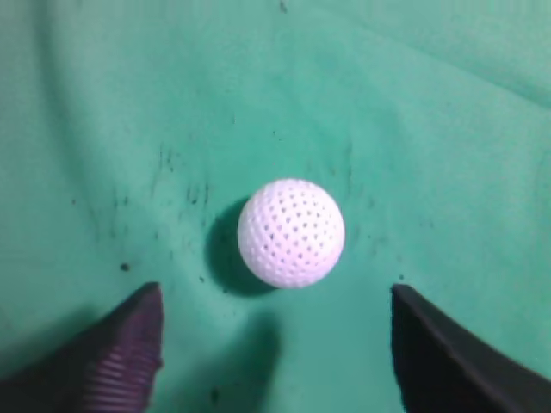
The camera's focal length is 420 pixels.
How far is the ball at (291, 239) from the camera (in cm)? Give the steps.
Actual size ≈ 4.0 cm
Edges: (291, 179), (291, 287)
Size in the image = 287 - 179 = 108 px
Distance from the camera = focal length × actual size / size in the image = 420 × 4.0 / 108 = 15.6 cm
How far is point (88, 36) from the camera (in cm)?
17.6
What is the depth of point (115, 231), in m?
0.182
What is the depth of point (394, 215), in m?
0.190
